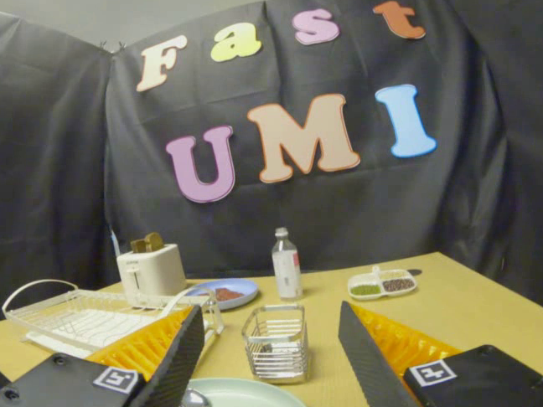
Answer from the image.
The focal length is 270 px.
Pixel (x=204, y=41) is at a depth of 97.6 centimetres.
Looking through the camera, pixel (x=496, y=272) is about 67.3 centimetres away.
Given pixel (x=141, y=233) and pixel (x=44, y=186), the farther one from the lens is pixel (x=141, y=233).
